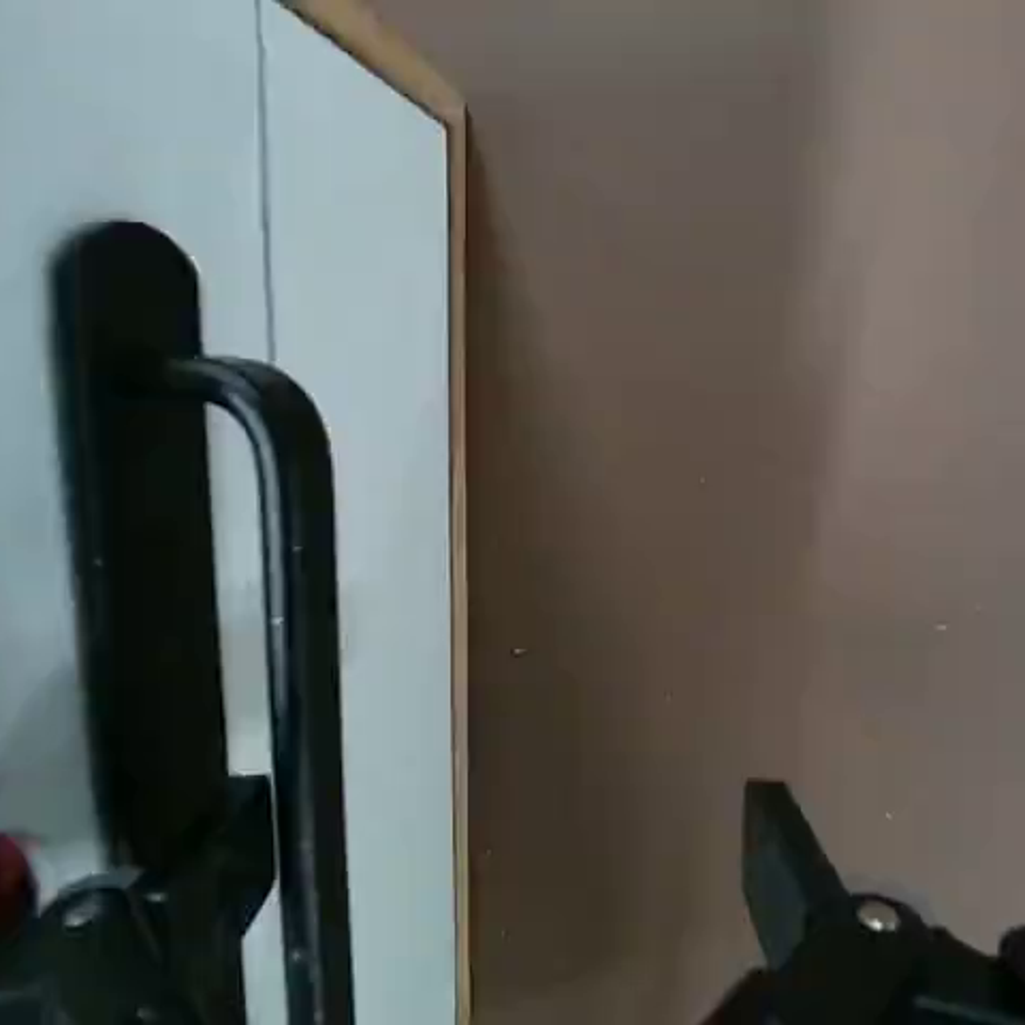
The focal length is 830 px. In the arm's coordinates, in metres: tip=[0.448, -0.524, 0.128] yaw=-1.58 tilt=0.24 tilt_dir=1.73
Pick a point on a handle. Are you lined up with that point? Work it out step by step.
Handle: at (310, 641)
Spot straight below the gripper: (629, 612)
Offset right in the picture ≈ -0.019 m
Offset up in the picture ≈ 0.039 m, ignoring height (the point only appears below the landing spot because of the viewpoint)
Picture right, in the arm's axes = (cos(yaw), sin(yaw)) = (cos(-1.58), sin(-1.58)) = (-0.009, -1.000)
Picture up, in the arm's axes = (-sin(yaw), cos(yaw)) = (1.000, -0.009)
Move = offset right · picture right + offset up · picture up = -0.019 · (-0.009, -1.000) + 0.039 · (1.000, -0.009) = (0.039, 0.019) m
Target = tip + move = (0.448, -0.524) + (0.039, 0.019) = (0.487, -0.505) m
Distance to move = √(0.039² + 0.019²) = 0.043 m
Lined up (within 0.02 m)? 0.043 ≥ 0.02, so no
